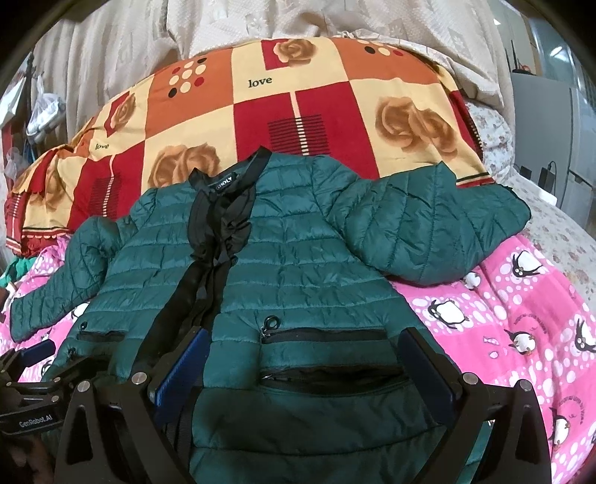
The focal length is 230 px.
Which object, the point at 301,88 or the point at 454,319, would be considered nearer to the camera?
the point at 454,319

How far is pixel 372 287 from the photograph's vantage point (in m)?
0.26

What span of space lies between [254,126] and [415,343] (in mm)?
492

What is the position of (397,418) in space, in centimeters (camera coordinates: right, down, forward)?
(6.7, 10.7, 12.2)

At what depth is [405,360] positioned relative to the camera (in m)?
0.10

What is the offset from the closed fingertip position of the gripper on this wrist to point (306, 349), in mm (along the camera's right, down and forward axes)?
(4, 35, 53)

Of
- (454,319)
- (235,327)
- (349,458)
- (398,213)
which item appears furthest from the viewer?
(398,213)

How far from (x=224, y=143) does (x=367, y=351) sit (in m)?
0.47

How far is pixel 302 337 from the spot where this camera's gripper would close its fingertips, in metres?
0.07

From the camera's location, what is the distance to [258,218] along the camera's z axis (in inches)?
14.66

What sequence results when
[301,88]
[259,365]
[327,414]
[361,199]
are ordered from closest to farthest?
[327,414] < [259,365] < [361,199] < [301,88]

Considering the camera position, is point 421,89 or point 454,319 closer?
point 454,319

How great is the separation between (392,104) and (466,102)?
0.23 meters

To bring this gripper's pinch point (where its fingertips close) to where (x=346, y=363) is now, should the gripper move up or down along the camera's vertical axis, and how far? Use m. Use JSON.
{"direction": "down", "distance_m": 0.043}

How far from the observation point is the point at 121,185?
452mm

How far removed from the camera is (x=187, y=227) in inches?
14.29

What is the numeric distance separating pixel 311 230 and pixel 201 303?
0.20 metres

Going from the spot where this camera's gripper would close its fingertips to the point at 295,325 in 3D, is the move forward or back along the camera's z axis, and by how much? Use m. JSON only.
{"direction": "forward", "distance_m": 0.076}

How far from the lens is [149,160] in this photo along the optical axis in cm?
44.7

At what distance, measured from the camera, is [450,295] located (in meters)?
0.27

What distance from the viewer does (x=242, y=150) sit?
0.43 m

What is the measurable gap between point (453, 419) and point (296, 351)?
142mm

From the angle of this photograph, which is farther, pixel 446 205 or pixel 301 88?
pixel 301 88

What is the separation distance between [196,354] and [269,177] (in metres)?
0.36

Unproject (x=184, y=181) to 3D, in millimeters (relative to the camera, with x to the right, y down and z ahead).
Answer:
(-258, -183, 443)

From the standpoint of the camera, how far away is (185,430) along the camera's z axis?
11.4cm

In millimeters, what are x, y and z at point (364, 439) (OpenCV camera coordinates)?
(42, 114, 114)
